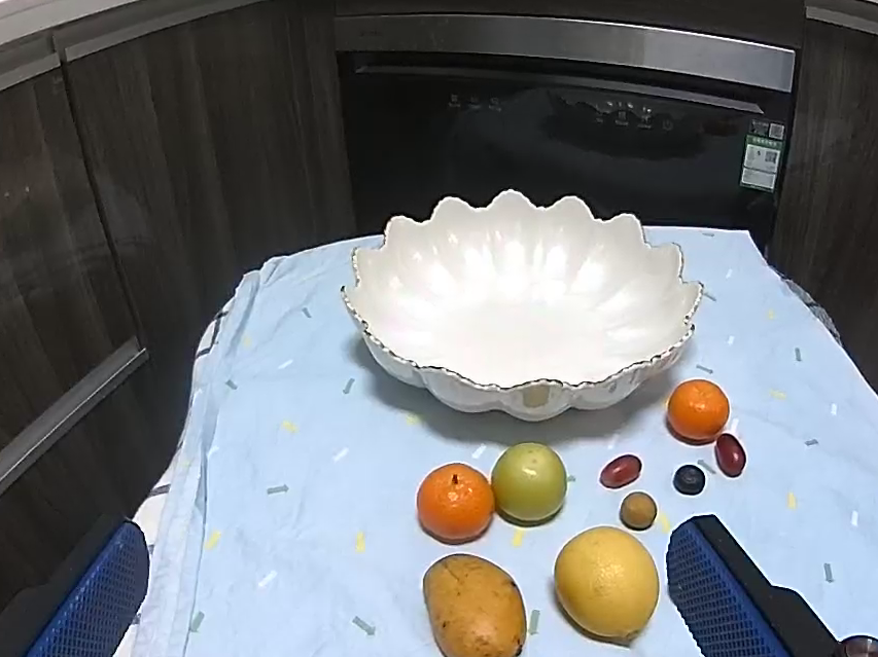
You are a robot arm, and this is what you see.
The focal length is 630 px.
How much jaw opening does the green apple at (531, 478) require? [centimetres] 4.6cm.
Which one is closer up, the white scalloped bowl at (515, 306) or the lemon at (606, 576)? The lemon.
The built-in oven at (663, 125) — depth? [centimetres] 66.3cm.
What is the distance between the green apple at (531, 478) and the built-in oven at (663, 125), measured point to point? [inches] 19.7in.
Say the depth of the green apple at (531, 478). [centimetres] 36.3cm.
